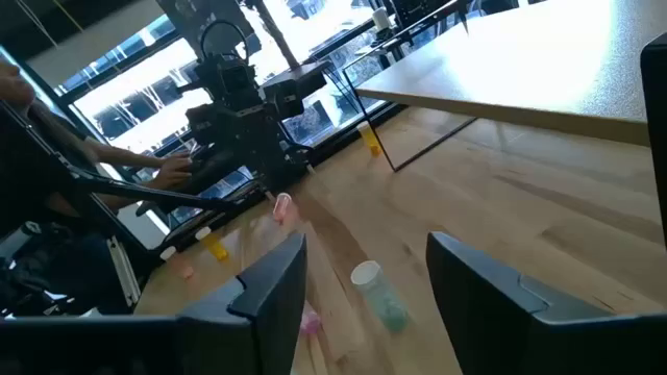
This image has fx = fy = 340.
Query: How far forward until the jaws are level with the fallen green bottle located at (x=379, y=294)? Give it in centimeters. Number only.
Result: 14.0
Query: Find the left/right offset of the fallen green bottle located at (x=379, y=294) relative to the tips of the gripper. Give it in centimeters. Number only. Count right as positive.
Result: 2.2
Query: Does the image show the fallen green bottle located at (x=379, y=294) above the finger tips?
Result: no
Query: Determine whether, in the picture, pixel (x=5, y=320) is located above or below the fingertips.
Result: below
